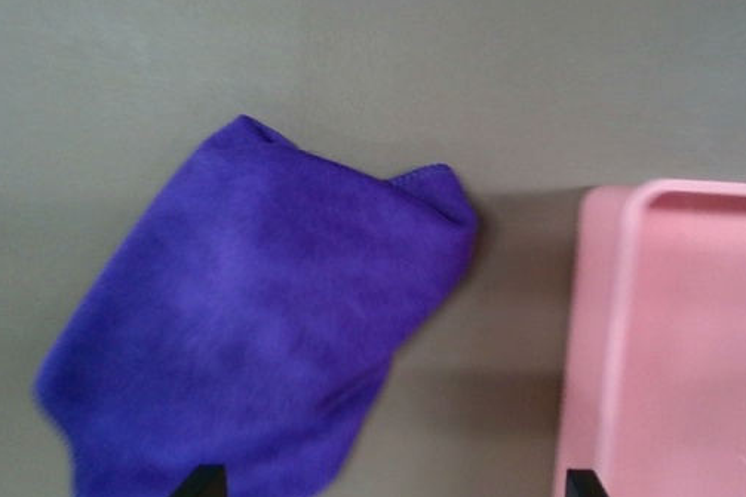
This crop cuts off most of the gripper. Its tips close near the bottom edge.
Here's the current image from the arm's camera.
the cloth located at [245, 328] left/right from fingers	left: 9.1 centimeters
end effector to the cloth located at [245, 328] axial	14.3 centimeters
